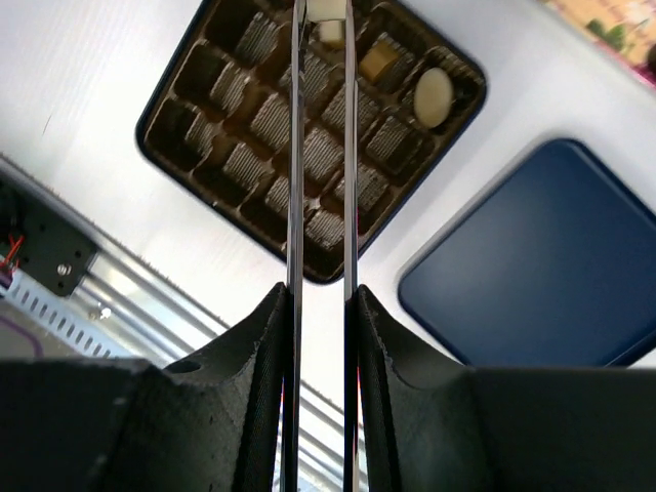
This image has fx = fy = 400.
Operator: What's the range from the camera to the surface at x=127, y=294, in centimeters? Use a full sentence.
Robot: The range from the camera to the surface at x=127, y=294 is 38cm.
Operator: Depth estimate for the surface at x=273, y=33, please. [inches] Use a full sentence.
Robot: The surface at x=273, y=33 sits 11in from the camera.
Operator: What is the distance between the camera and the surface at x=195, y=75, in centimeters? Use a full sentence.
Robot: Seen from the camera, the surface at x=195, y=75 lies at a depth of 29cm.
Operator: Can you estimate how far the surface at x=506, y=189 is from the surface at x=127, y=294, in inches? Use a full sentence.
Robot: The 3D distance between the surface at x=127, y=294 and the surface at x=506, y=189 comes to 14in.
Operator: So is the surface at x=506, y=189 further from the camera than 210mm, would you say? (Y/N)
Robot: Y
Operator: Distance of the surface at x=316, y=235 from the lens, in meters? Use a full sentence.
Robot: The surface at x=316, y=235 is at a depth of 0.32m.
